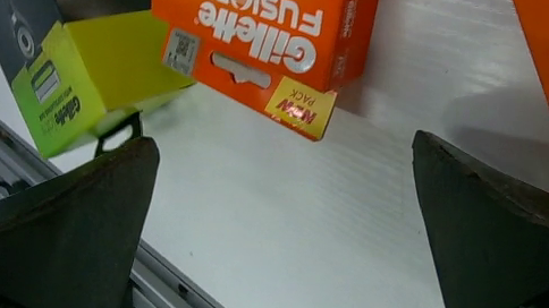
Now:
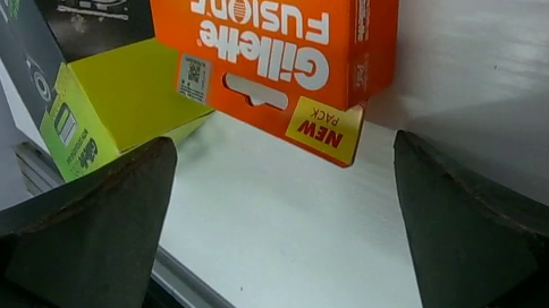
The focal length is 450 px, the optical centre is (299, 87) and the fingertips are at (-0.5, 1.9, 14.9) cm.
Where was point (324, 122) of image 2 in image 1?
[301, 102]
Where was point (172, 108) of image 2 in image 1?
[157, 76]
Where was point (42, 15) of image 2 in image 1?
out of view
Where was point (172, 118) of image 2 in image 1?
[156, 86]
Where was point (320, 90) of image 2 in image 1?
[305, 73]
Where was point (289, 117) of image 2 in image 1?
[270, 94]
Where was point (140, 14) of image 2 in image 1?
out of view
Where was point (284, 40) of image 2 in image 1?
[279, 28]
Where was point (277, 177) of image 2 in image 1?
[245, 149]
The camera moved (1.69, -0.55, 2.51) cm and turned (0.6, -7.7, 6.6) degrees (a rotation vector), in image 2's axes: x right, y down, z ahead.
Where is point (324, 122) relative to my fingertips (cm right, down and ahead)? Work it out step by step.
Same point in image 1: (301, 102)
Lens distortion: small
Corrected for the turn = (301, 102) rotated by (-0.6, 7.7, -6.6) degrees = (364, 103)
Disparity in x = 364 - 324 = 40 px
Pixels from centre = 364 - 299 = 65 px
Depth = (focal length * move right - pixels from centre * move ahead) / disparity = (450 * 1.69 - 65 * 2.51) / 40 = (760.5 - 163.15) / 40 = 597.35 / 40 = 14.9 cm
Right of the camera = (x - centre x) * depth / focal length = (324 - 299) * 14.9 / 450 = 0.8 cm
Down from the camera = (y - centre y) * depth / focal length = (122 - 87) * 14.9 / 450 = 1.2 cm
From the fingertips = (right, down, depth) - fingertips = (0.8, 1.2, 14.9) - (-0.5, 1.9, 14.9) = (1.3, -0.7, 0.0) cm
Would closing now pinch that exact spot? maybe
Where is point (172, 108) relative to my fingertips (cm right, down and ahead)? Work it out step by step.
Same point in image 1: (157, 76)
Lens distortion: small
Corrected for the turn = (157, 76) rotated by (-0.6, 7.7, -6.6) degrees = (221, 93)
Disparity in x = 221 - 172 = 49 px
Pixels from centre = 221 - 299 = -78 px
Depth = (focal length * move right - pixels from centre * move ahead) / disparity = (450 * 1.69 - (-78) * 2.51) / 49 = (760.5 - (-195.78)) / 49 = 956.28 / 49 = 19.5 cm
Right of the camera = (x - centre x) * depth / focal length = (172 - 299) * 19.5 / 450 = -5.5 cm
Down from the camera = (y - centre y) * depth / focal length = (108 - 87) * 19.5 / 450 = 0.9 cm
From the fingertips = (right, down, depth) - fingertips = (-5.5, 0.9, 19.5) - (-0.5, 1.9, 14.9) = (-5.0, -1.0, 4.6) cm
Would closing now pinch that exact spot? no
